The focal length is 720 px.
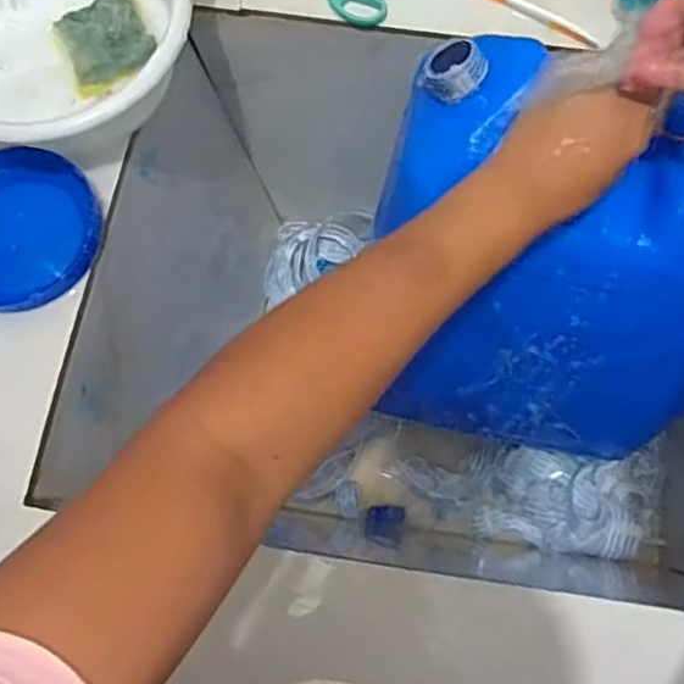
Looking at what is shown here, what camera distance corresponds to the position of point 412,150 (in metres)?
0.494

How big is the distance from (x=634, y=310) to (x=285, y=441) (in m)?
0.308

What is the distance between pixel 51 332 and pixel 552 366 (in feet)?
1.259

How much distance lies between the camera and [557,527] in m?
0.827

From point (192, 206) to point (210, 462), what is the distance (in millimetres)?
617

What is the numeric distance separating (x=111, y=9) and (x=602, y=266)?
42.1 cm

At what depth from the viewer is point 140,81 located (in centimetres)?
47.5

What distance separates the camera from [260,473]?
12.14 inches

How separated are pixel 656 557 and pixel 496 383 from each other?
389 mm

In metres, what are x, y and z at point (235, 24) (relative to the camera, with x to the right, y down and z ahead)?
(-0.110, -0.335, 0.724)

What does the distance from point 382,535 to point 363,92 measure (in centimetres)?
51.8

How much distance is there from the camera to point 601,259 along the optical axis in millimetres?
475

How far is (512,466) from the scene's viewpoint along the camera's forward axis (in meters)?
0.861

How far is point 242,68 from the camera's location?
764mm

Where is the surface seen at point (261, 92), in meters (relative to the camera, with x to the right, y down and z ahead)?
(-0.091, -0.288, 0.795)

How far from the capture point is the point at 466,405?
664mm

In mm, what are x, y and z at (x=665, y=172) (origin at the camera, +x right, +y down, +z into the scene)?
(215, -114, 459)

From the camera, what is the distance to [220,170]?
84.2 centimetres
